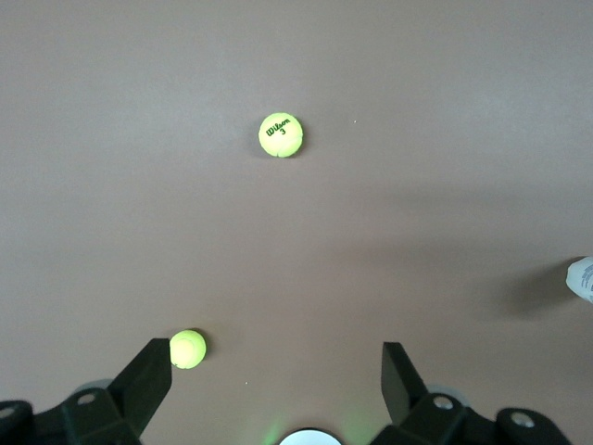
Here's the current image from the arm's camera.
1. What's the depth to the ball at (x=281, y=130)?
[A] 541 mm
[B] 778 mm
[A]
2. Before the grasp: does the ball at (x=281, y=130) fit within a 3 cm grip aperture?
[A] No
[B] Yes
[A]
